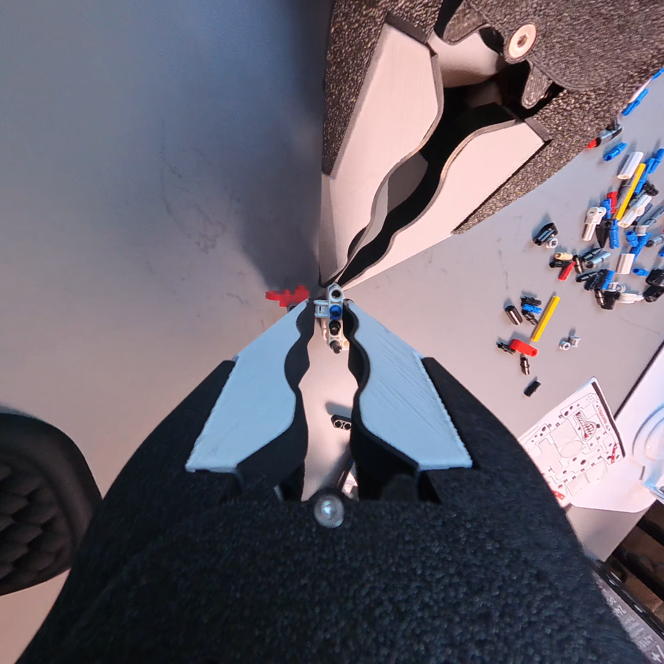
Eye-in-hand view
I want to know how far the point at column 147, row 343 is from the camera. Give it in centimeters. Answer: about 16.9 cm
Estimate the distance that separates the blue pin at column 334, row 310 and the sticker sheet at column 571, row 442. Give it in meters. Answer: about 0.310 m
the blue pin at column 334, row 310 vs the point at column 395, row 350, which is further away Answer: the blue pin at column 334, row 310
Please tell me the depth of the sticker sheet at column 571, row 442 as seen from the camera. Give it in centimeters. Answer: about 28.5 cm
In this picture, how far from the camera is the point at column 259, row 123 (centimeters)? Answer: about 14.9 cm
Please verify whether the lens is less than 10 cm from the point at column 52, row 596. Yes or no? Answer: no
